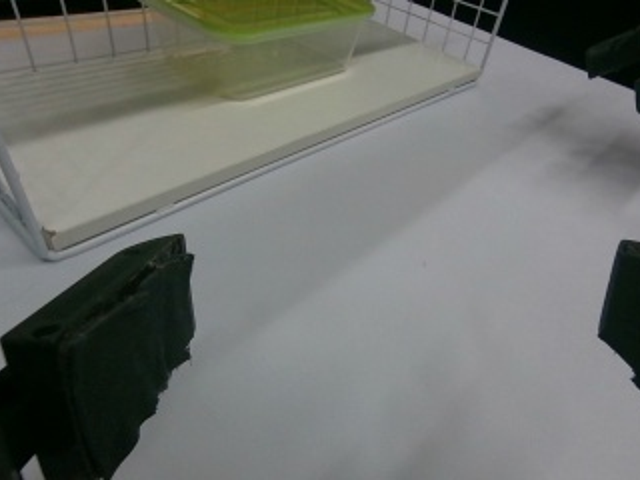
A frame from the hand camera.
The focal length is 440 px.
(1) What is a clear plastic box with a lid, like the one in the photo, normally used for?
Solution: Storing food or small items
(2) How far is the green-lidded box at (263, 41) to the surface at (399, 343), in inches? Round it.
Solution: 8 inches
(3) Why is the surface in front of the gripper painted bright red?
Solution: The surface isn't red; it is white or pale grey.
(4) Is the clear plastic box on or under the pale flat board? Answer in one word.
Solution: On
